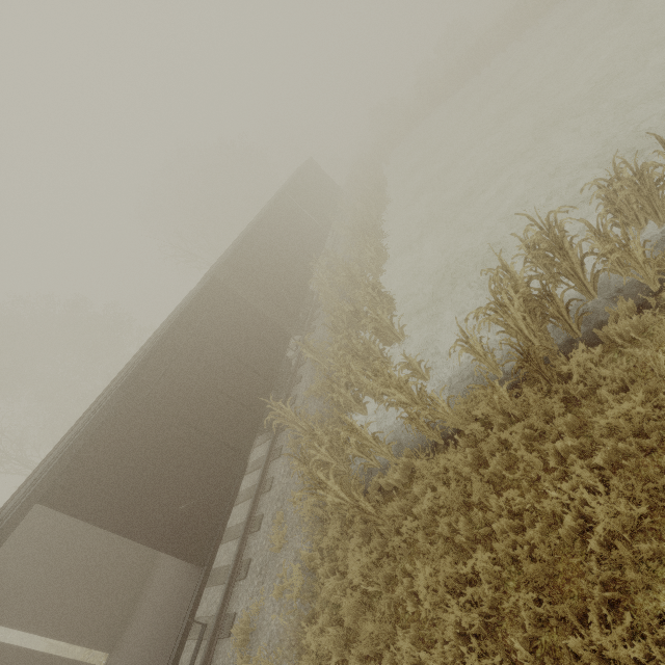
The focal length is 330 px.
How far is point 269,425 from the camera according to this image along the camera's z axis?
10.8m

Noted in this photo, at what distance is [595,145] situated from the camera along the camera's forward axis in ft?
32.2

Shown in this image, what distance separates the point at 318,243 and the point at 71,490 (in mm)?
15854

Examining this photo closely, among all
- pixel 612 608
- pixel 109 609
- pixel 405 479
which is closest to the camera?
pixel 612 608

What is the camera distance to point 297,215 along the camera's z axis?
1925cm

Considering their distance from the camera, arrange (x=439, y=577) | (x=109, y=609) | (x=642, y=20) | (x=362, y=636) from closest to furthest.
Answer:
(x=439, y=577)
(x=362, y=636)
(x=109, y=609)
(x=642, y=20)

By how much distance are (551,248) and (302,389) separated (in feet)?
28.0

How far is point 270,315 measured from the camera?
13.9m

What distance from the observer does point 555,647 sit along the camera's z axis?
3.85 m

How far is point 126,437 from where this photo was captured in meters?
7.25

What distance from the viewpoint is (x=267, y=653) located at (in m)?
6.22

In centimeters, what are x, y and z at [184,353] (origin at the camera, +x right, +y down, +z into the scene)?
(-417, 60, 937)

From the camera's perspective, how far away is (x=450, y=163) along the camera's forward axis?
1855 cm

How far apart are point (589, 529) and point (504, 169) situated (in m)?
13.3

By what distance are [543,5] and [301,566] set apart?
31.7 meters

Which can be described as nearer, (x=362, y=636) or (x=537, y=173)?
(x=362, y=636)

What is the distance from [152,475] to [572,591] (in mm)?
7523

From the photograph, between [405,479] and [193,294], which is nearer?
[405,479]

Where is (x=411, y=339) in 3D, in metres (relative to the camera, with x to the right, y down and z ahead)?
(2.52, 0.21, 10.52)

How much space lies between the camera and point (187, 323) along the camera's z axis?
32.7ft
